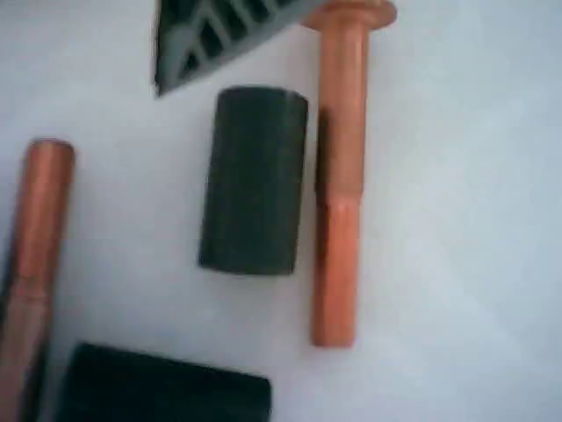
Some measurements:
> How far apart are the spot at (297, 64) and the spot at (386, 38) in real space, point to point? A rough figure will do. Answer in a sentence.
distance from the spot at (297, 64) to the spot at (386, 38) is roughly 4 centimetres
> Along the viewing direction, how far away is the spot at (297, 64)? A rough figure will do. Answer in a sentence.
Along the camera's viewing axis, the spot at (297, 64) is 17 centimetres out.
> please estimate depth for the spot at (400, 26)
A rough figure will do. Answer in a sentence.
Measured from the camera, the spot at (400, 26) is 17 centimetres away.
> Depth reading at the spot at (386, 38)? A rough figure will do. Answer in a sentence.
The camera is separated from the spot at (386, 38) by 17 centimetres.
